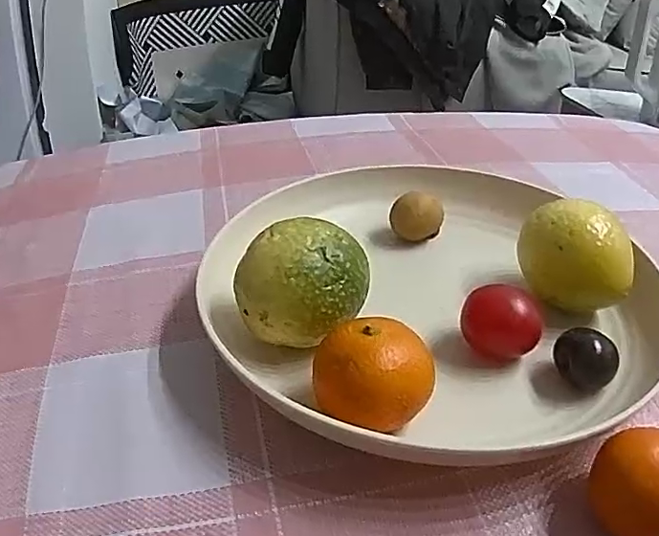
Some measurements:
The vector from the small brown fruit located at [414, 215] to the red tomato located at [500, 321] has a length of 9 centimetres.
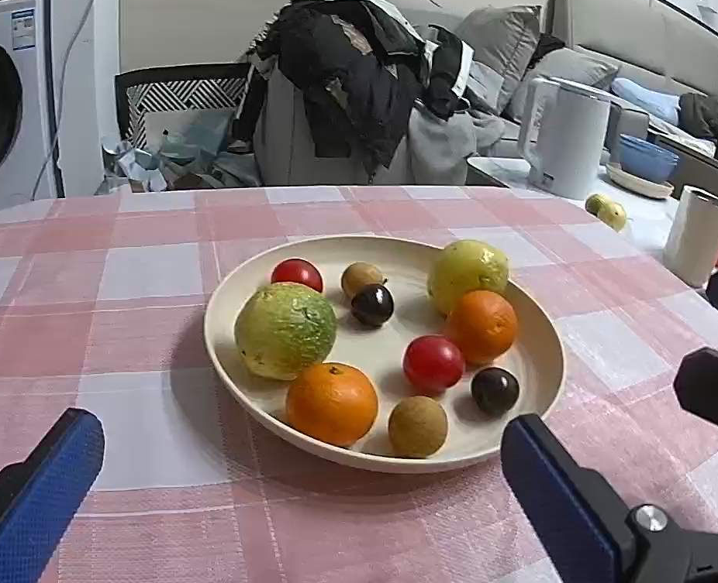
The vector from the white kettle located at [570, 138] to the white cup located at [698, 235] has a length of 33 centimetres.
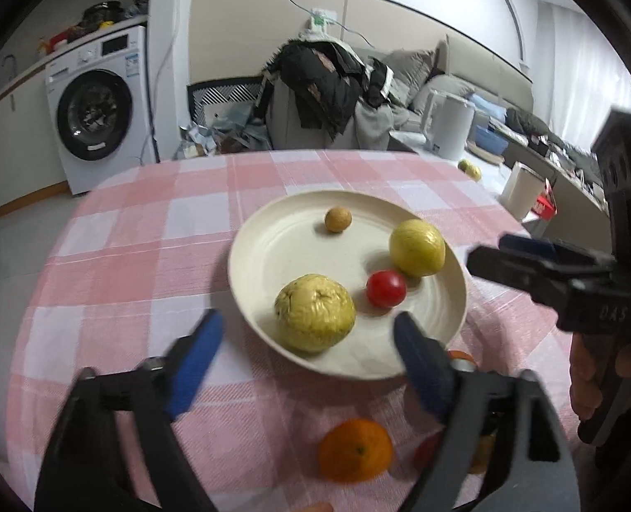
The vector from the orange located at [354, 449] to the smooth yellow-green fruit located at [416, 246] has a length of 15 centimetres.
